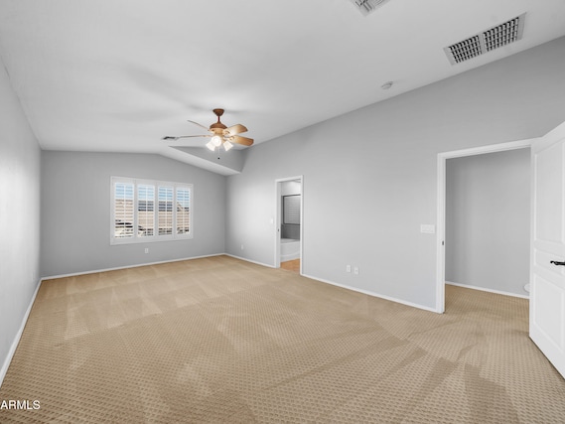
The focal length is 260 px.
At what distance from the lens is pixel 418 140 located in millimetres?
3593

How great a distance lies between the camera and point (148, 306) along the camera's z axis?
12.4 feet

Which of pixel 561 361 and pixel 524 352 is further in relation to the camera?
pixel 524 352

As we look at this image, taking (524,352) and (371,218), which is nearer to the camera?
(524,352)

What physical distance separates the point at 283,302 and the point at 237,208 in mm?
4036

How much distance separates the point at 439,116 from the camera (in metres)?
3.39

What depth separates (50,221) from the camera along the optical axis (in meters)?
5.36

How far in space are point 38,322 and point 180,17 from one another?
3821mm

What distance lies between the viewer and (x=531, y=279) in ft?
8.77

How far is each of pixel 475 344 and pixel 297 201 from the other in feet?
20.2

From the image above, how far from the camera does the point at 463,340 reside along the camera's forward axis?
2.70m

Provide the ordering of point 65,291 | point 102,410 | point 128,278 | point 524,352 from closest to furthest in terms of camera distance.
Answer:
1. point 102,410
2. point 524,352
3. point 65,291
4. point 128,278

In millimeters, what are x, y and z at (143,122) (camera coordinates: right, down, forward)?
(-2286, -1470, 4274)

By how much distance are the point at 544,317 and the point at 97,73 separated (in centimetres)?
504

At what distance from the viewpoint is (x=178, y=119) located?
13.9 ft

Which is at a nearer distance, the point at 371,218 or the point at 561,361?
the point at 561,361

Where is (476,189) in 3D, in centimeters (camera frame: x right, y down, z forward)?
(338, -40, 441)

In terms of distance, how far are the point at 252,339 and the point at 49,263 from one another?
201 inches

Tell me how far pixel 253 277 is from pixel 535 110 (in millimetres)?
4866

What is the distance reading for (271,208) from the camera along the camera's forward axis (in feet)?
20.4

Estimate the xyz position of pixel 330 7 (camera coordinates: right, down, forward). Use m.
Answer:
(0.38, -1.62, 2.03)

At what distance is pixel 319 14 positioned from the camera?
6.87 feet

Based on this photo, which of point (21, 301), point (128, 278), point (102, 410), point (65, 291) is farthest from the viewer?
point (128, 278)
